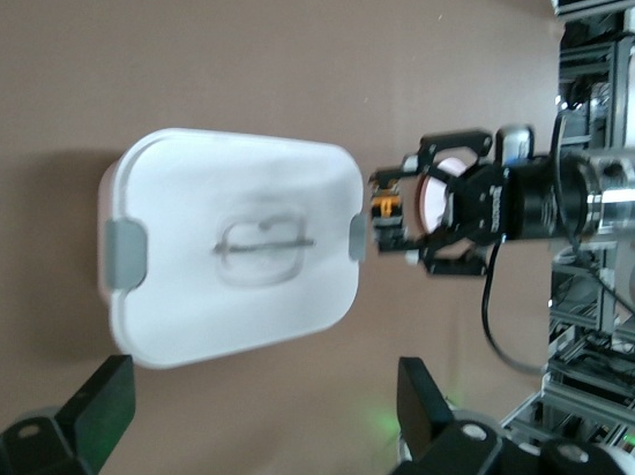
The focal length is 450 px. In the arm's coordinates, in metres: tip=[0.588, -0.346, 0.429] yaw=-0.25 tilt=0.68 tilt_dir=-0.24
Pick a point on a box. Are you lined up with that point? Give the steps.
Box: pixel (233, 173)
Spot straight below the gripper: (41, 247)
Gap right in the image ≈ 0.158 m
Gap up in the image ≈ 0.080 m
Image right, in the arm's axes = (cos(yaw), sin(yaw)) = (cos(-0.25), sin(-0.25)) = (0.969, -0.247)
Image up, in the arm's axes = (-sin(yaw), cos(yaw)) = (0.247, 0.969)
Move = gap right × image right + gap up × image up = 0.158 × (0.969, -0.247) + 0.080 × (0.247, 0.969) = (0.173, 0.038) m
Target = tip + move = (0.588, -0.346) + (0.173, 0.038) = (0.761, -0.308) m
Length of the move = √(0.173² + 0.038²) = 0.177 m
Lined up (within 0.02 m)? 0.177 ≥ 0.02, so no
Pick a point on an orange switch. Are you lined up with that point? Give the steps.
Orange switch: pixel (385, 209)
Spot straight below the gripper: (41, 247)
Gap right in the image ≈ 0.262 m
Gap up in the image ≈ 0.041 m
Image right, in the arm's axes = (cos(yaw), sin(yaw)) = (cos(-0.25), sin(-0.25)) = (0.969, -0.247)
Image up, in the arm's axes = (-sin(yaw), cos(yaw)) = (0.247, 0.969)
Move = gap right × image right + gap up × image up = 0.262 × (0.969, -0.247) + 0.041 × (0.247, 0.969) = (0.264, -0.025) m
Target = tip + move = (0.588, -0.346) + (0.264, -0.025) = (0.852, -0.371) m
Length of the move = √(0.264² + (-0.025)²) = 0.265 m
Lined up (within 0.02 m)? 0.265 ≥ 0.02, so no
